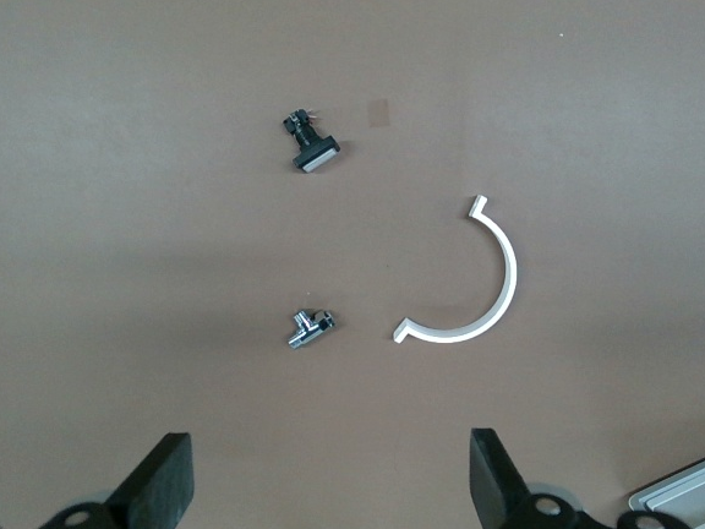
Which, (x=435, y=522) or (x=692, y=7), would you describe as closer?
(x=692, y=7)

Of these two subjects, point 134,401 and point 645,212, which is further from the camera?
point 134,401

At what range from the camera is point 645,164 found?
519mm

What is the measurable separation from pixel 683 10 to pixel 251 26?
46.4 cm

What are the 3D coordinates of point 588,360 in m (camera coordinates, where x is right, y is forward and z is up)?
(0.283, 0.560, -0.115)

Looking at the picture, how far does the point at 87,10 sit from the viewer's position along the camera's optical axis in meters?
0.529

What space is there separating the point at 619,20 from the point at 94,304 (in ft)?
2.245

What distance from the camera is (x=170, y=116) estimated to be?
543 mm

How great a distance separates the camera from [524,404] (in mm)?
574

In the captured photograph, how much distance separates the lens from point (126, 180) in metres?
0.558

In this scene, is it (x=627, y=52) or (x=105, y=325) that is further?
(x=105, y=325)

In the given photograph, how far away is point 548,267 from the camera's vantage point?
1.787 feet

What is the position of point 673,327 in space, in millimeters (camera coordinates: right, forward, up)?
(380, 547, -74)

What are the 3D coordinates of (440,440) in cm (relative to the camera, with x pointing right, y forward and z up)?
(10.9, 58.8, -21.9)

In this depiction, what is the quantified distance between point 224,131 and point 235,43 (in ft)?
0.317

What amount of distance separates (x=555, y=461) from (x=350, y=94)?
19.93 inches

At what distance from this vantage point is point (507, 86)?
515 millimetres

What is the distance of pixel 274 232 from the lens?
55.7cm

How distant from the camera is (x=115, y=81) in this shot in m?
0.540

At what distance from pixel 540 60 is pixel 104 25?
0.484 m

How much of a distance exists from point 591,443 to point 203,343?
0.494 metres
